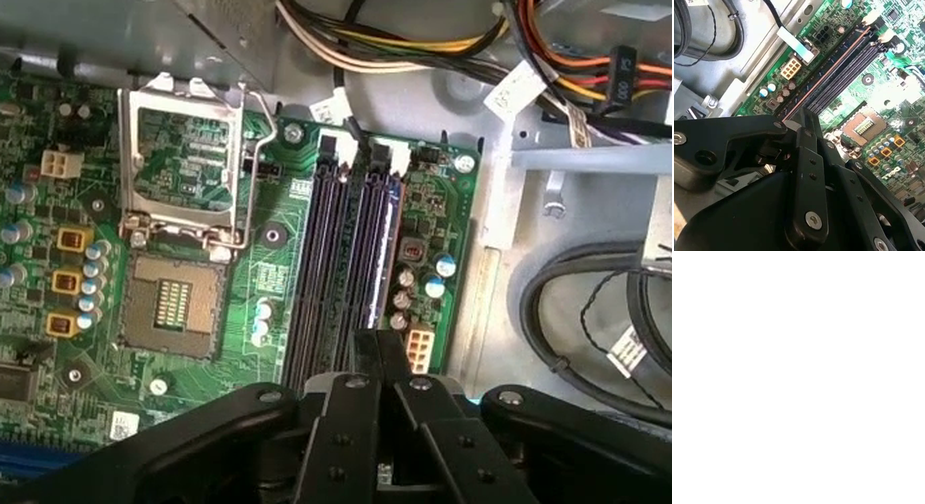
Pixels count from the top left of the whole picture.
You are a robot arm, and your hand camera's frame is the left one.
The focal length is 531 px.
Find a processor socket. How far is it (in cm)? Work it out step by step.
Pixel: (179, 304)
Edges: (126, 299), (220, 314)
Size in pixels = sqrt((220 - 126)**2 + (314 - 299)**2) = 95 px
Actual size ~ 4.0 cm
Depth = focal length * actual size / size in pixels = 531 * 4.0 / 95 = 22.4 cm
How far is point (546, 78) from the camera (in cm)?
18.1
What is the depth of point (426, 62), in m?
0.217
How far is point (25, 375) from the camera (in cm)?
22.6
